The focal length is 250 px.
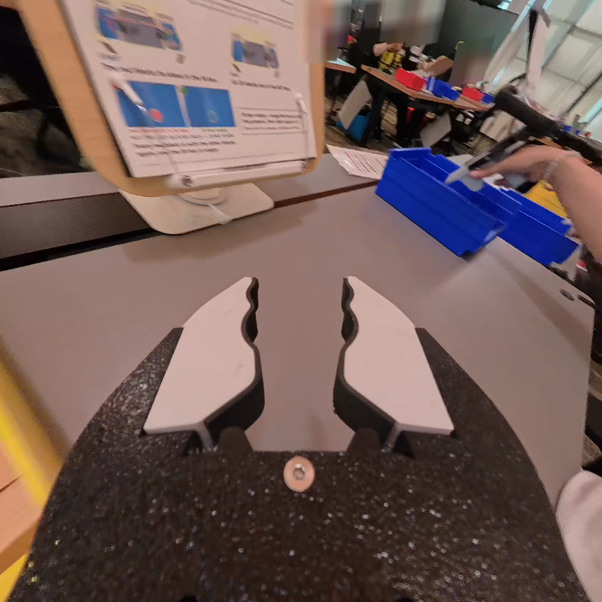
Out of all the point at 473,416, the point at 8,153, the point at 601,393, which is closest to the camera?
the point at 473,416

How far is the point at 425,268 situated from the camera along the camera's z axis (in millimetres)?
502

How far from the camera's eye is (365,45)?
122.30 inches

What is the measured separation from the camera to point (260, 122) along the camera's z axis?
13.23 inches

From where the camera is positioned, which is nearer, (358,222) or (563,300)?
(358,222)

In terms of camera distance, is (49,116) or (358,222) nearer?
(358,222)

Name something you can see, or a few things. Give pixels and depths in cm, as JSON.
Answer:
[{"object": "white stand", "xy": [195, 208], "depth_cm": 41.3}, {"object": "bare grey tabletop", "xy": [456, 309], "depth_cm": 44.7}, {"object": "printed instruction sheet", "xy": [208, 81], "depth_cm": 27.9}]

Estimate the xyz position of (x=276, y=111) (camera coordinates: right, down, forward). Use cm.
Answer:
(-3.4, -26.2, 34.9)

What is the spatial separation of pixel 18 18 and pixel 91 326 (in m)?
1.432

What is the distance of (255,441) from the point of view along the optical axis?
0.774ft

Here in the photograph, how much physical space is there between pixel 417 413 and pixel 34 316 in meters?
0.346

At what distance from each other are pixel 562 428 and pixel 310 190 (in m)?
0.592

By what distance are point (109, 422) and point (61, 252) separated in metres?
0.363

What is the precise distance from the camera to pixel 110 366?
0.241 meters

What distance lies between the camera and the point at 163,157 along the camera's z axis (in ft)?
0.870

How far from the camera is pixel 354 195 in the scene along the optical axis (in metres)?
0.625

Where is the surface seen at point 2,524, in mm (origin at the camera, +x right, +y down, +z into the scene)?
(-173, 130, 147)

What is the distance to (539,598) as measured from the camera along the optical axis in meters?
0.036
